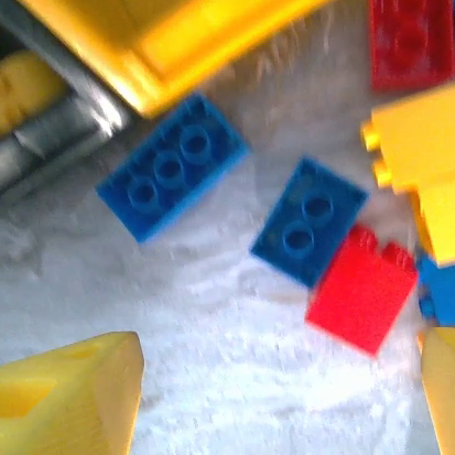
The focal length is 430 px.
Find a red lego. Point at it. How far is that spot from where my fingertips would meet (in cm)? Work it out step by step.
Where the fingertips would meet: pixel (279, 353), depth ≈ 9.3 cm
Red lego: pixel (367, 284), depth ≈ 17.0 cm
Forward = object depth - fingertip depth = 17.0 - 9.3 = 7.7 cm
Right of the fingertips ≈ 3.6 cm
Down from the fingertips ≈ 0.2 cm
Straight-line distance = √(forward² + right² + down²) = √(7.7² + 3.6² + 0.2²) = 8.5 cm
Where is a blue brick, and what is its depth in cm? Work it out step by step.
Position in the image: (193, 147)
Edge pixels: (116, 216), (225, 119)
Apparent size = √((225 - 116)² + (216 - 119)²) = 146 px
Actual size ≈ 6.5 cm
Depth = focal length × actual size / apparent size = 430 × 6.5 / 146 = 19.1 cm
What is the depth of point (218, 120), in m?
0.185
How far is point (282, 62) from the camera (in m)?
0.200
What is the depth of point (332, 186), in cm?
18.0
